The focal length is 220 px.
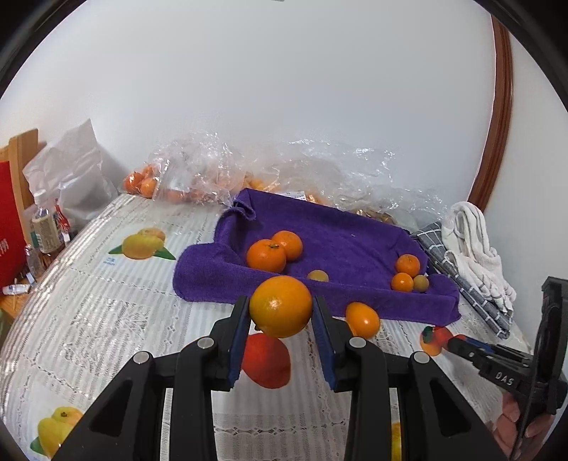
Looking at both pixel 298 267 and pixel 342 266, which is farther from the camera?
pixel 342 266

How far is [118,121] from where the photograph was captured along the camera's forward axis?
13.75 inches

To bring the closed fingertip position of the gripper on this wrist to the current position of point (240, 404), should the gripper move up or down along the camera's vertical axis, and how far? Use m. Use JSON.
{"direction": "down", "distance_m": 0.077}

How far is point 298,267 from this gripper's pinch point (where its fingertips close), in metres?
0.137

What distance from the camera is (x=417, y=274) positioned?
29.0cm

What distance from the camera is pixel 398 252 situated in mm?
370

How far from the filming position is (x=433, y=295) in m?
0.227

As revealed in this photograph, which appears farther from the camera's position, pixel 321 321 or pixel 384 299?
pixel 384 299

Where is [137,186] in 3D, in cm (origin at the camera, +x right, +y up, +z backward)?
(-25.2, 10.6, -31.5)

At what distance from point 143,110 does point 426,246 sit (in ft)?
2.287

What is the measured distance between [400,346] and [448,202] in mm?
586

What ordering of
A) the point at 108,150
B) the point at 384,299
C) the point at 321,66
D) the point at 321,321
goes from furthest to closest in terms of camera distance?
the point at 108,150
the point at 321,66
the point at 384,299
the point at 321,321

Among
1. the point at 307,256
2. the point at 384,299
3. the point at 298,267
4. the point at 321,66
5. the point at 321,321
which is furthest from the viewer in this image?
the point at 321,66

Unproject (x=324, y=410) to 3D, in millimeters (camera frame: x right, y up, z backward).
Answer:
(33, -125, -130)

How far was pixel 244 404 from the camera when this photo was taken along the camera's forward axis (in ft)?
0.402

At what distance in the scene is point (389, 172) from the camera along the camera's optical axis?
40.6cm

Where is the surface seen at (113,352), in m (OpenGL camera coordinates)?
(-0.131, -0.083, -0.118)

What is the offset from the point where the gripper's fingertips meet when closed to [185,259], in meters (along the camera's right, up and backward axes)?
(-0.088, 0.022, -0.057)

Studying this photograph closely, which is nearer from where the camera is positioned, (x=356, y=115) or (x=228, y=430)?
(x=228, y=430)

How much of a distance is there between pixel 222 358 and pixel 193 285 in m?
0.129

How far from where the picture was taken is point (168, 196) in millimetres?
320

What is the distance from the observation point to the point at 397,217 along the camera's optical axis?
1.472ft

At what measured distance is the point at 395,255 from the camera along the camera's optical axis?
36.5 centimetres

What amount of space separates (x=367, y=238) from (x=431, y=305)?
18.7 centimetres

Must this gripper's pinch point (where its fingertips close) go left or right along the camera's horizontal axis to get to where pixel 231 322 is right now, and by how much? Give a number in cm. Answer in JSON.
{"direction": "left", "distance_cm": 2.2}
